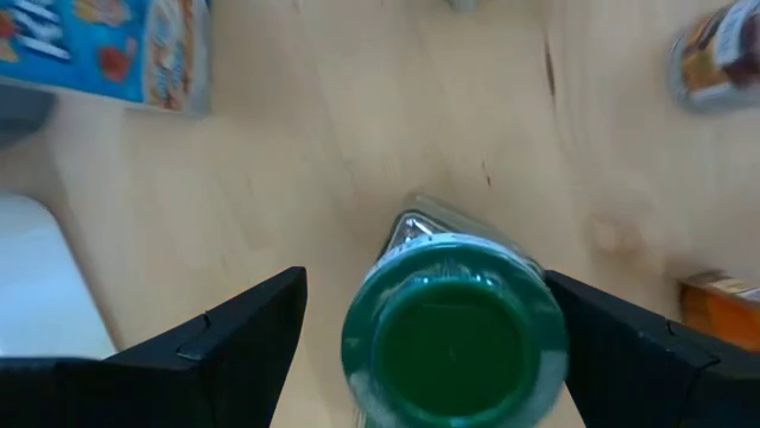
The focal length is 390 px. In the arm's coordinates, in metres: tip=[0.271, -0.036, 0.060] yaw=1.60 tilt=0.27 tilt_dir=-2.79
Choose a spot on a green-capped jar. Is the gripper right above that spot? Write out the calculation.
Green-capped jar: pixel (453, 339)
Going straight down, the gripper lands at: (419, 285)
Offset right in the picture ≈ 0.006 m
Offset up in the picture ≈ -0.001 m
Picture right, in the arm's axes = (cos(yaw), sin(yaw)) = (cos(1.60), sin(1.60)) = (-0.029, 1.000)
Picture up, in the arm's axes = (-sin(yaw), cos(yaw)) = (-1.000, -0.029)
Move = offset right × picture right + offset up × picture up = 0.006 × (-0.029, 1.000) + (-0.001) × (-1.000, -0.029) = (0.001, 0.006) m
Goal = tip + move = (0.271, -0.036) + (0.001, 0.006) = (0.272, -0.030) m
Distance to move = √(0.001² + 0.006²) = 0.006 m
Lined up (within 0.02 m)? 0.006 < 0.02, so yes
